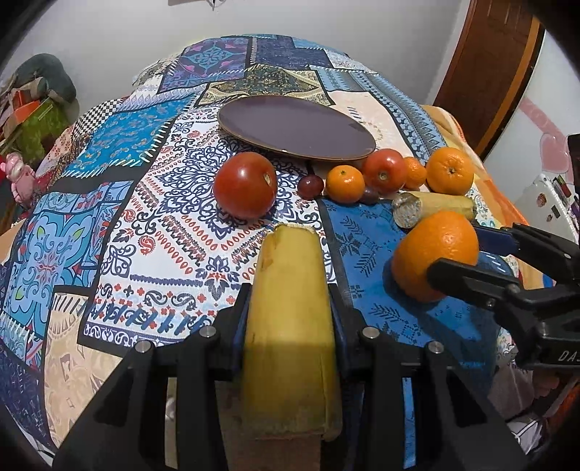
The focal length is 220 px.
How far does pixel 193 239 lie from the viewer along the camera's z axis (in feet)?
0.460

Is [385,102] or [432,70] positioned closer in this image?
[385,102]

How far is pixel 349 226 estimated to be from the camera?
0.167m

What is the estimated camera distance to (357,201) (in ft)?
0.649

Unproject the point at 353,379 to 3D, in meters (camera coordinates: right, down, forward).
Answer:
(0.022, 0.052, 0.065)

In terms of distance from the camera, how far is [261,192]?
0.467ft

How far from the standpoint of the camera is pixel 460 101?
4.275 ft

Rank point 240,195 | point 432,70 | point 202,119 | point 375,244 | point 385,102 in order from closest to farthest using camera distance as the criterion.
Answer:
point 240,195 → point 375,244 → point 202,119 → point 385,102 → point 432,70

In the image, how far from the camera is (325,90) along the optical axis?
0.374 meters

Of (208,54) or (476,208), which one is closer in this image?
(476,208)

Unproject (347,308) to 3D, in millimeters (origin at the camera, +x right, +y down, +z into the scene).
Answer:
(25, 34, 94)

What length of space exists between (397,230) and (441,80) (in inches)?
92.54

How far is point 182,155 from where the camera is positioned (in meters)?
0.210

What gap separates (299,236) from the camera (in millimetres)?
117

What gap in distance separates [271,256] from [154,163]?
7.23 inches

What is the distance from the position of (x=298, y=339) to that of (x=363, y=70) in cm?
61.9

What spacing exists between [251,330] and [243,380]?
0.069ft

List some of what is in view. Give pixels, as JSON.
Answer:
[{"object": "wooden door", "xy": [486, 73]}]
